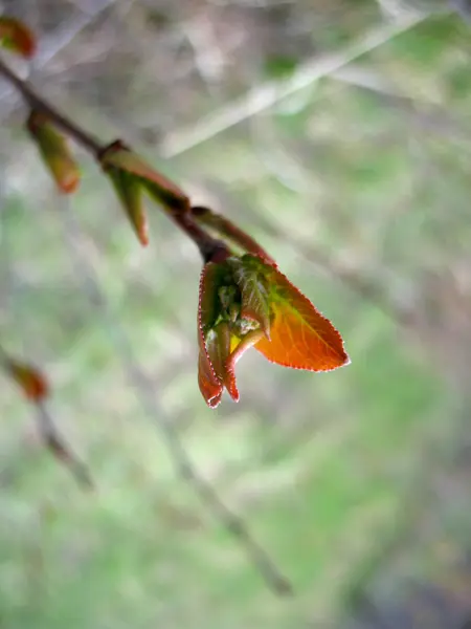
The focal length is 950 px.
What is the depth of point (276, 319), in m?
0.11
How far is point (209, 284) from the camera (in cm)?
10.4
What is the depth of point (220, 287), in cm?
10.5
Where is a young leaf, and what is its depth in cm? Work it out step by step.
Position in the image: (203, 328)
Opposite edges: (208, 405), (209, 262)
Span in pixels = √((209 − 208)² + (405 − 262)²) = 143 px
True span ≈ 1.5 cm
Depth = focal length × true span / span in pixels = 950 × 1.5 / 143 = 10.0 cm
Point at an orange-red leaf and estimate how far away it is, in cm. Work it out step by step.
Position in the image: (298, 329)
Opposite edges: (260, 262), (326, 370)
Span in pixels = √((326 − 260)² + (370 − 262)²) = 127 px
True span ≈ 1.4 cm
Depth = focal length × true span / span in pixels = 950 × 1.4 / 127 = 10.5 cm
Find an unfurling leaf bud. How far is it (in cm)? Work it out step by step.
Position in the image: (258, 324)
Opposite edges: (198, 309), (342, 345)
Span in pixels = √((342 − 198)² + (345 − 309)²) = 148 px
True span ≈ 1.6 cm
Depth = focal length × true span / span in pixels = 950 × 1.6 / 148 = 10.3 cm
